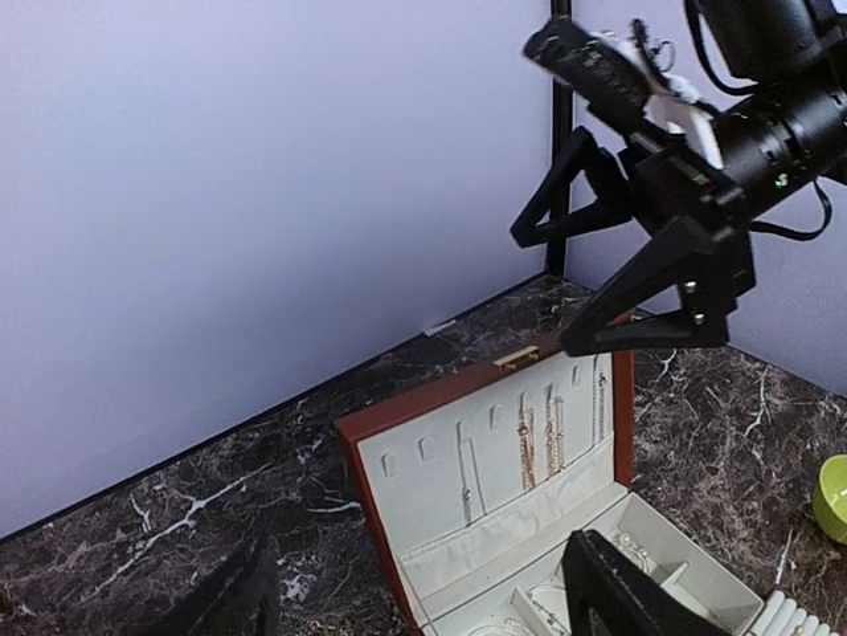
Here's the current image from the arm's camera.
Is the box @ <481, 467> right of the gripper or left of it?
right
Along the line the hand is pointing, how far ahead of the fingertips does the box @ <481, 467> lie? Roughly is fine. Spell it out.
one hundred sixty-nine millimetres
